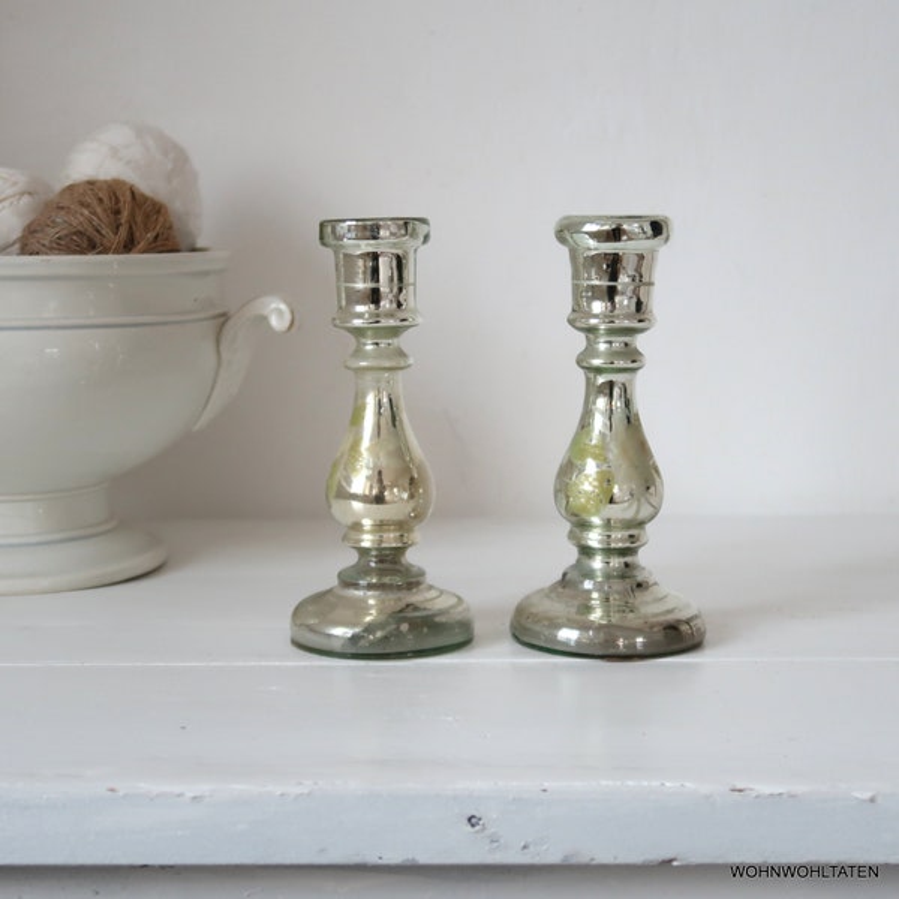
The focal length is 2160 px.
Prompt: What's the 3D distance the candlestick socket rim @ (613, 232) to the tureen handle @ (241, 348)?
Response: 28.6 cm.

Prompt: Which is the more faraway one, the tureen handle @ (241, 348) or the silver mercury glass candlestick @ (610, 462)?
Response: The tureen handle.

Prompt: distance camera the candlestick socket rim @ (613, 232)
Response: 96.0 cm.

